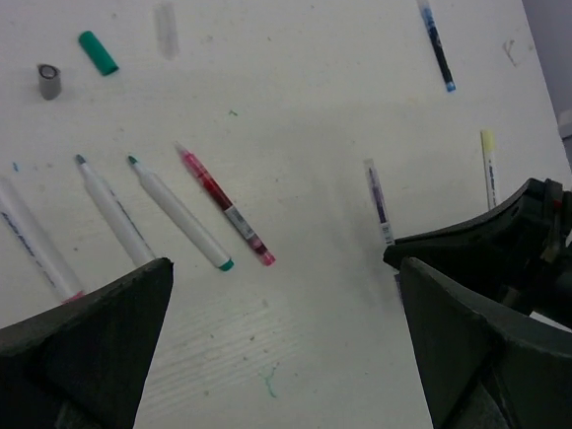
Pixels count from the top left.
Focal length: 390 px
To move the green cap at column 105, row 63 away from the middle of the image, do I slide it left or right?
Left
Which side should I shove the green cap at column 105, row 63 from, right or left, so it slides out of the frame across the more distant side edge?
Left
